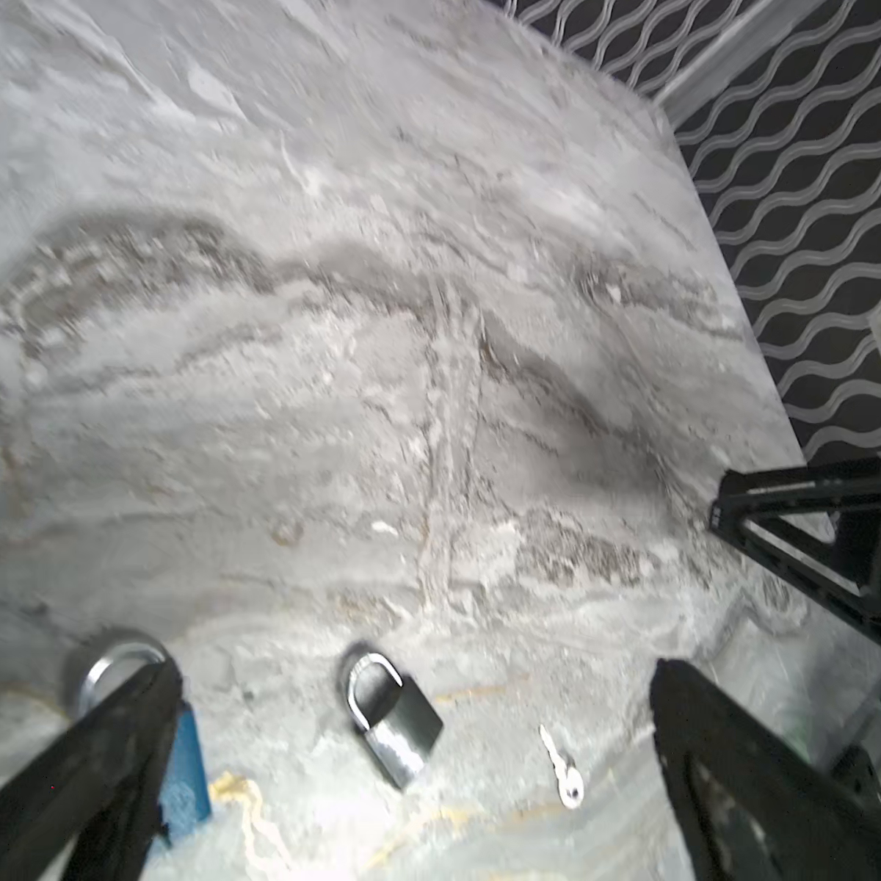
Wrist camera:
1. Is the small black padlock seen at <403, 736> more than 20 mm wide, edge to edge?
Yes
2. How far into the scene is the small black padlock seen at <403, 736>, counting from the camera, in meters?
0.214 m
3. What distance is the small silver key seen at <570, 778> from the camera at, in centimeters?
26.7 cm
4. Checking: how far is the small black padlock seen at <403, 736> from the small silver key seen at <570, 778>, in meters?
0.117 m
